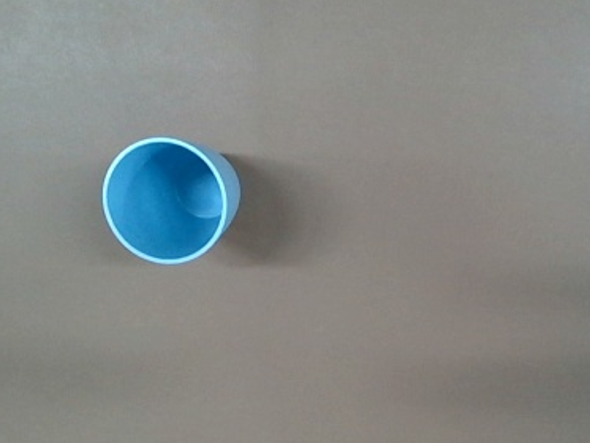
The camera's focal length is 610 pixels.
What depth would a depth sensor at the camera report for the cup at (170,201), in mm? 485 millimetres
From the camera, how far is point (353,60), in mm? 469 millimetres
How far off is point (355,228) from whoever took this picture, in mm? 486 millimetres
camera to point (121,143) distance pls
(in mm) 497 millimetres
I want to know how far point (65,219) is from the camera. (in mm) 510 millimetres
